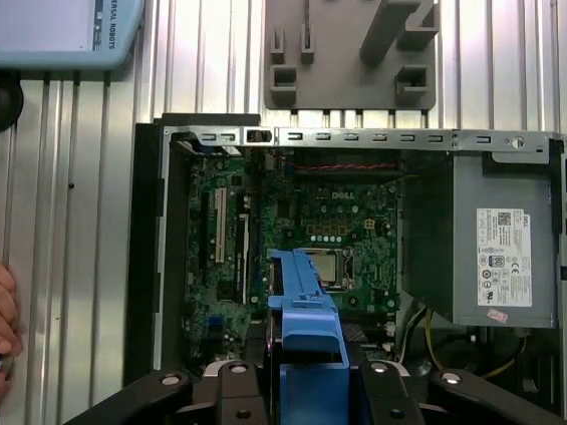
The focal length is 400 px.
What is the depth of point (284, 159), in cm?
46.7
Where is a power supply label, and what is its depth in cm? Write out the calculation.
Pixel: (504, 269)
Opposite edges: (504, 208), (504, 306)
Apparent span = 306 − 208 = 98 px
Actual span ≈ 7.8 cm
Depth = focal length × actual span ÷ apparent span = 400 × 7.8 ÷ 98 = 31.8 cm
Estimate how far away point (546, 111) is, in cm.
47.8
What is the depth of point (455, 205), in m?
0.321
